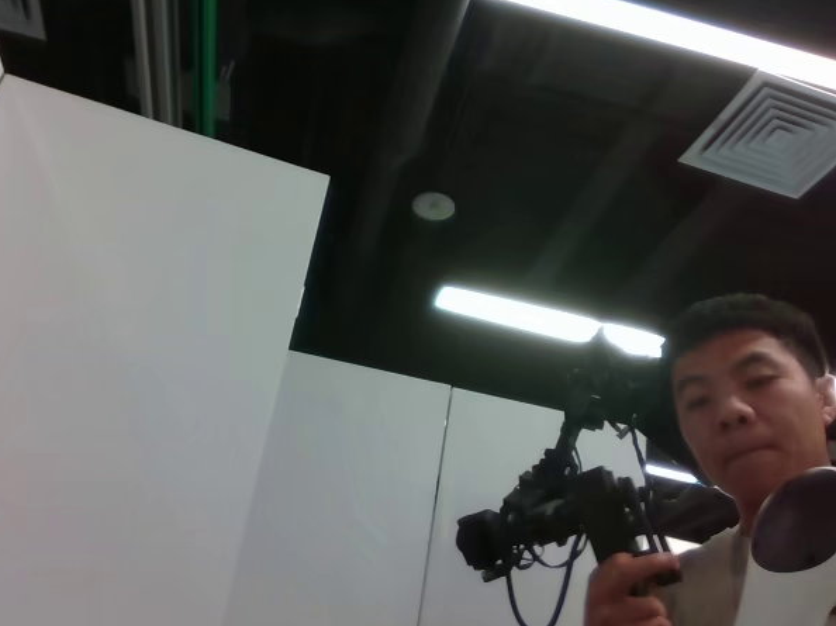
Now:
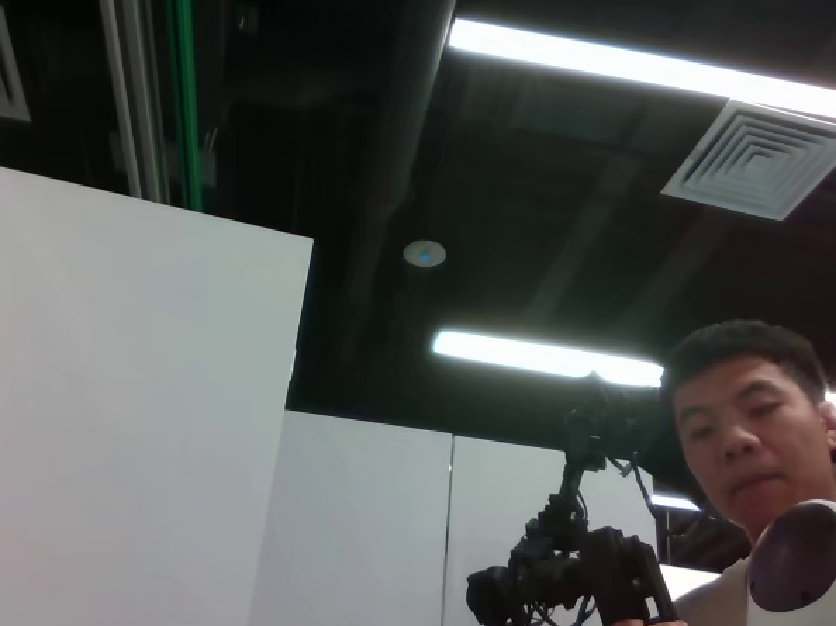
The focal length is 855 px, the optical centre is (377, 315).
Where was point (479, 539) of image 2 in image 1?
[469, 492]
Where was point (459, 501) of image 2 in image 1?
[452, 452]
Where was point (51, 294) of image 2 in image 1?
[61, 211]
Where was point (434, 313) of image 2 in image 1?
[438, 267]
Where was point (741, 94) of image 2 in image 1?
[769, 66]
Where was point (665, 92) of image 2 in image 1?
[692, 57]
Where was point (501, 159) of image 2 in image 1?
[520, 115]
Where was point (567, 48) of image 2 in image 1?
[598, 5]
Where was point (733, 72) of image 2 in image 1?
[764, 42]
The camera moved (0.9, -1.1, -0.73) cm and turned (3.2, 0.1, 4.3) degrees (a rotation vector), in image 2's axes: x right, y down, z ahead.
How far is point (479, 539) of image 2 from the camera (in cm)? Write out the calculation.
In image 1: (469, 492)
Lens distortion: small
With the camera's turn undone = (469, 492) rotated by (-3.2, -0.1, -4.3) degrees = (484, 535)
Disparity in x = 484 - 479 = 5 px, too small to triangulate
Depth ≈ 153.7 cm
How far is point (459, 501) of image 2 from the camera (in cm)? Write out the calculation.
In image 1: (452, 452)
Lens distortion: small
With the camera's turn undone = (452, 452) rotated by (-3.2, -0.1, -4.3) degrees = (463, 495)
Disparity in y = 495 - 501 = -6 px, too small to triangulate
Depth ≈ 156.6 cm
